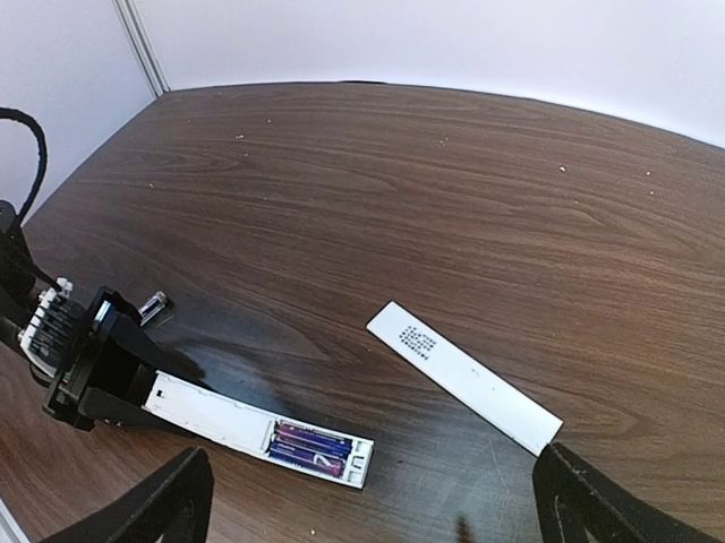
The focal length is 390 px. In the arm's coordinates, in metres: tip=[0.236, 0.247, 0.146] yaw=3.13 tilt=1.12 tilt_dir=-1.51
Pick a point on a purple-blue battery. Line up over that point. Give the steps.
Purple-blue battery: pixel (313, 460)
Going straight down, the gripper lands at: (411, 509)
Gap right in the picture ≈ -0.053 m
Gap up in the picture ≈ 0.028 m
Picture right, in the arm's axes = (cos(yaw), sin(yaw)) = (cos(3.13), sin(3.13)) = (-1.000, 0.012)
Picture up, in the arm's axes = (-sin(yaw), cos(yaw)) = (-0.012, -1.000)
Move = gap right × picture right + gap up × picture up = -0.053 × (-1.000, 0.012) + 0.028 × (-0.012, -1.000) = (0.053, -0.029) m
Goal = tip + move = (0.236, 0.247) + (0.053, -0.029) = (0.289, 0.218) m
Distance to move = √(0.053² + (-0.029)²) = 0.060 m
Lined up before moving (within 0.02 m)? 0.060 ≥ 0.02, so no
